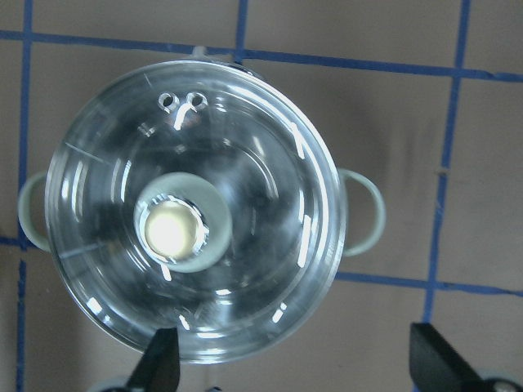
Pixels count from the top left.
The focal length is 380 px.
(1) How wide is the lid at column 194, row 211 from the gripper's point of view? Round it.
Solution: 24 cm
